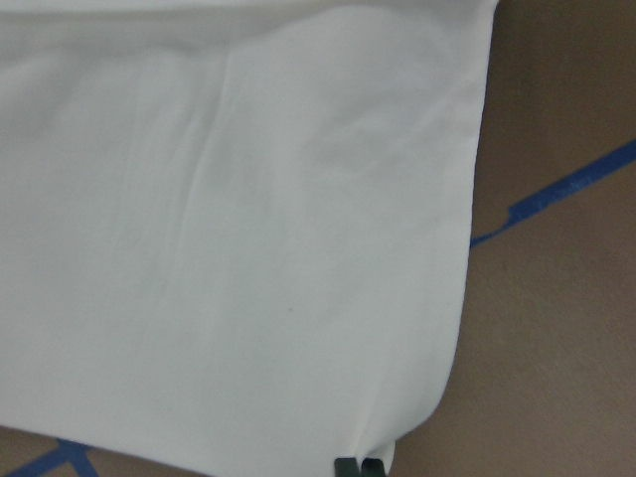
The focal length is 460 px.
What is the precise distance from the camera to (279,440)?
0.244 meters

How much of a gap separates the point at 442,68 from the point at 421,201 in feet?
0.224

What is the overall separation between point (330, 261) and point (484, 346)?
95mm

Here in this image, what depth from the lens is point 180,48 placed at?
0.235m

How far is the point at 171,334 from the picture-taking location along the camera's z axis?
24.7cm

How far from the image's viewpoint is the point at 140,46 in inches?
9.25

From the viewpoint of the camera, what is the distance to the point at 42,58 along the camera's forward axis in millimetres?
234

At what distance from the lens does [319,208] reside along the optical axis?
23.8cm

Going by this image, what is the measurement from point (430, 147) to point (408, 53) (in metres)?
0.049

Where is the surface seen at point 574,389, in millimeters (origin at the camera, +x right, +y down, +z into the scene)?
(139, 83, 249)

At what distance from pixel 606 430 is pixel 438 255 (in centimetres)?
13.6

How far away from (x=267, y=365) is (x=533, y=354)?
5.63 inches

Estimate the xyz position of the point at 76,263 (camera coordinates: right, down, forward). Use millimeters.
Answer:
(-129, 14, 244)

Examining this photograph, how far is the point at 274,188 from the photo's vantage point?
0.781ft

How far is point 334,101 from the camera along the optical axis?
233 mm

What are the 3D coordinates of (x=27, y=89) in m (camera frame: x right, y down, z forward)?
(-0.150, -0.076, 0.236)

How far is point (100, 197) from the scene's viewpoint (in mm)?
241

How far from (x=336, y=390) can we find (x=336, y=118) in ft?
0.461
